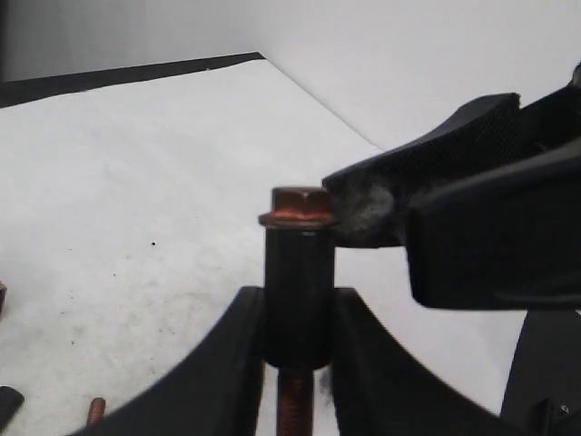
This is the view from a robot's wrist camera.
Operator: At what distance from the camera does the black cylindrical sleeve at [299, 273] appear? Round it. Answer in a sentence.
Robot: The depth at the black cylindrical sleeve at [299, 273] is 10 cm.
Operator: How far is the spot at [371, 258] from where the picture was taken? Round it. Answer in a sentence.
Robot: As far as I can tell, the spot at [371, 258] is 56 cm from the camera.
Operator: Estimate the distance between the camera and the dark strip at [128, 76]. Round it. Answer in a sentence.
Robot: The dark strip at [128, 76] is at a depth of 61 cm.
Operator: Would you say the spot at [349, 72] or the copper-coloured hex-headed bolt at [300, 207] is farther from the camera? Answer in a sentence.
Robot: As for the spot at [349, 72] and the copper-coloured hex-headed bolt at [300, 207], the farther away is the spot at [349, 72].
